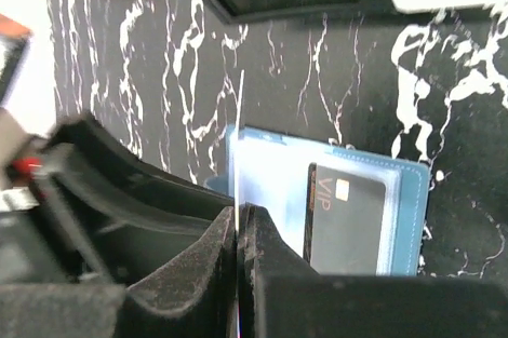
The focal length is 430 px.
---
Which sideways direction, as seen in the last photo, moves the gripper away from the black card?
Left
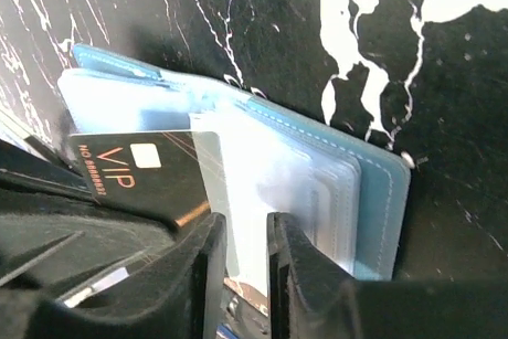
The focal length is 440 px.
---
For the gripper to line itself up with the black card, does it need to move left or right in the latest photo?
Left
